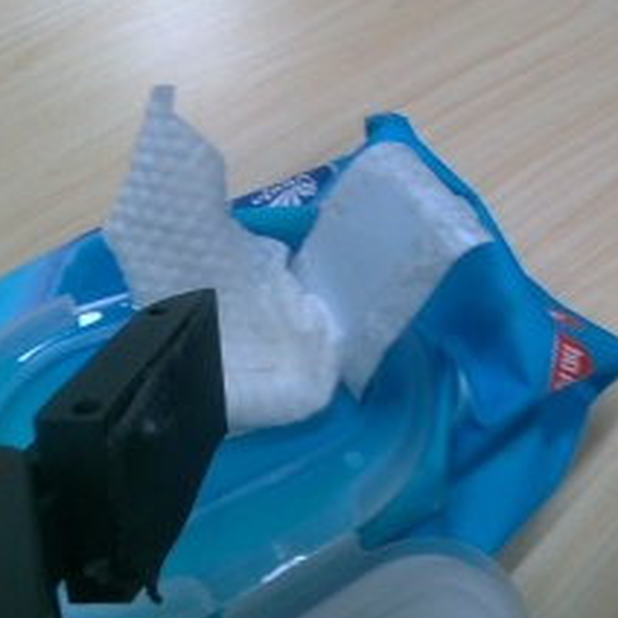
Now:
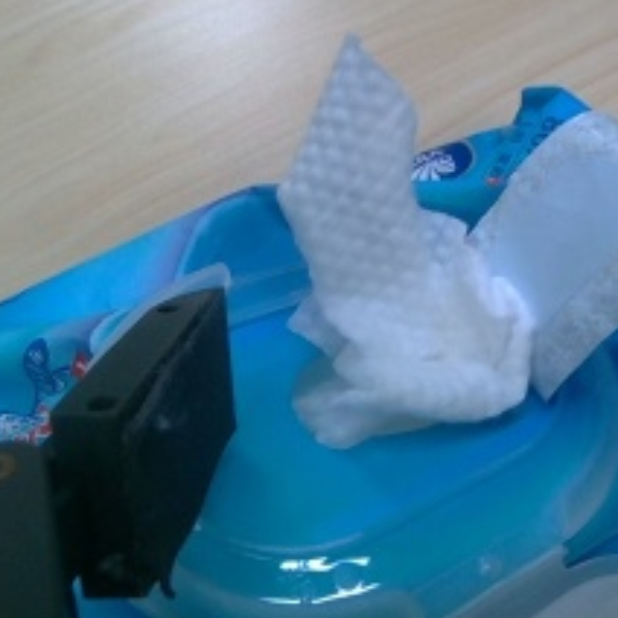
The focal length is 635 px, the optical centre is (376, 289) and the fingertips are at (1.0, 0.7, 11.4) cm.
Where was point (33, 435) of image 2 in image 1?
out of view
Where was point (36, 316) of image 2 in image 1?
out of view
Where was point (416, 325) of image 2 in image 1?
[240, 341]
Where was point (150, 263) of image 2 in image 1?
[21, 295]
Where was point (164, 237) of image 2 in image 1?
[35, 271]
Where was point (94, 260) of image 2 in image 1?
out of view
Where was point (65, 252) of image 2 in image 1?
out of view
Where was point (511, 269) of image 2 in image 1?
[324, 287]
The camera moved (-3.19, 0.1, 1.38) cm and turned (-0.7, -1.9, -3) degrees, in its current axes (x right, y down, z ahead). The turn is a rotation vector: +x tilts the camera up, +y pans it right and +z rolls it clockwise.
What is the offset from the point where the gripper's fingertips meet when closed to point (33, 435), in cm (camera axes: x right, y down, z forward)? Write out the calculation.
In image 1: out of view, so can't triangulate
Estimated depth: about 12.2 cm
Right of the camera = (x - centre x) * depth / focal length = (33 - 376) * 12.2 / 635 = -6.6 cm
Down from the camera = (y - centre y) * depth / focal length = (435 - 289) * 12.2 / 635 = 2.8 cm
From the fingertips = (right, down, depth) - fingertips = (-6.6, 2.8, 12.2) - (1.0, 0.7, 11.4) = (-7.6, 2.1, 0.8) cm
Between the fingers? no
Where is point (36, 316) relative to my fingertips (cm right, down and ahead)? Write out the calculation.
In image 1: out of view, so can't triangulate
Estimated depth: about 14.2 cm
Right of the camera = (x - centre x) * depth / focal length = (36 - 376) * 14.2 / 635 = -7.6 cm
Down from the camera = (y - centre y) * depth / focal length = (316 - 289) * 14.2 / 635 = 0.6 cm
From the fingertips = (right, down, depth) - fingertips = (-7.6, 0.6, 14.2) - (1.0, 0.7, 11.4) = (-8.6, -0.1, 2.8) cm
Between the fingers? no
